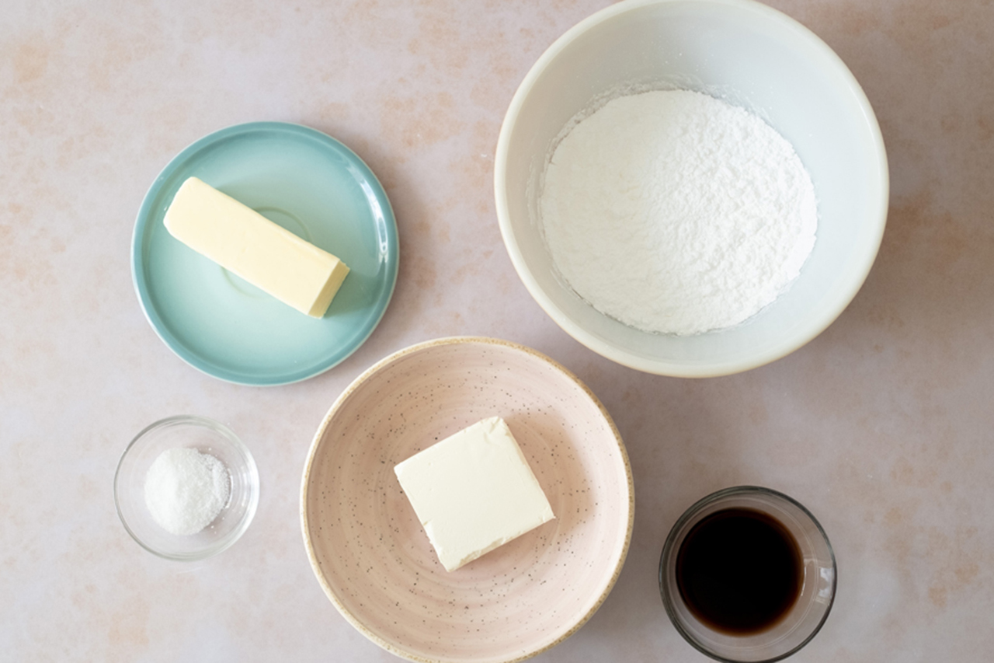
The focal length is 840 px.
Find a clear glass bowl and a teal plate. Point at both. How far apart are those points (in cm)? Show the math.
Clear glass bowl: at (794, 615), depth ~ 50.7 cm
Teal plate: at (302, 208), depth ~ 53.1 cm
Gap in the image plane ~ 39.1 cm
Depth gap = 53.1 - 50.7 = 2.4 cm
Straight-line distance = sqrt(gap in the image plane**2 + depth gap**2) = sqrt(39.1**2 + 2.4**2) = 39.2 cm
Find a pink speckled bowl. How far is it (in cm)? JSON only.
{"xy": [396, 541], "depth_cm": 52.1}
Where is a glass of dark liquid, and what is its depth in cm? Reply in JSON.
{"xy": [746, 575], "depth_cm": 52.1}
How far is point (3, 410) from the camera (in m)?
0.556
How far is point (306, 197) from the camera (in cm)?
53.1
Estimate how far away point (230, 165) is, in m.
0.530
